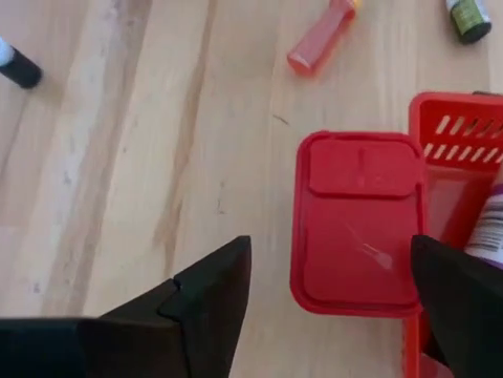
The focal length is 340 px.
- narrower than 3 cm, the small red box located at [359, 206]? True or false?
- False.
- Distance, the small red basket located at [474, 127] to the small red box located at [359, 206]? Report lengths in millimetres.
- roughly 89 mm
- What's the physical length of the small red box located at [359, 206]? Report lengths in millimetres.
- Around 63 mm, longest side.
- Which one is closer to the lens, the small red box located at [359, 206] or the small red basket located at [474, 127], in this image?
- The small red box sits closer.
